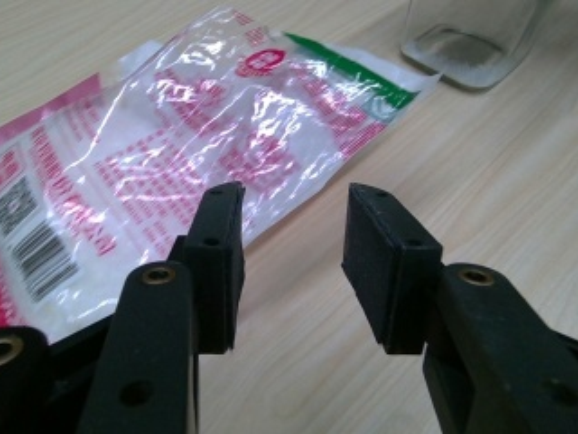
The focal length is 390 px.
The spot at pixel <27, 93> is how far from the camera?
Answer:
Looking through the camera, the spot at pixel <27, 93> is about 253 mm away.
For this image, determine the depth of the spot at pixel <338, 255>.
Answer:
The range from the camera to the spot at pixel <338, 255> is 191 mm.
Which sits further from the lens, the spot at pixel <22, 38> or the spot at pixel <93, 237>?
Answer:
Comparing how far the spot at pixel <93, 237> and the spot at pixel <22, 38> are from the camera, the farther is the spot at pixel <22, 38>.
What's the distance to the spot at pixel <371, 131> from the camera position?
Answer:
Along the camera's viewing axis, the spot at pixel <371, 131> is 181 mm out.
Estimate depth: the spot at pixel <58, 273>.
Answer:
The depth at the spot at pixel <58, 273> is 154 mm.
dist the spot at pixel <338, 255> to the spot at pixel <93, 237>?
Answer:
The distance from the spot at pixel <338, 255> to the spot at pixel <93, 237> is 111 mm.
What depth does the camera see the spot at pixel <448, 98> at?
Answer:
In this image, the depth of the spot at pixel <448, 98> is roughly 260 mm.
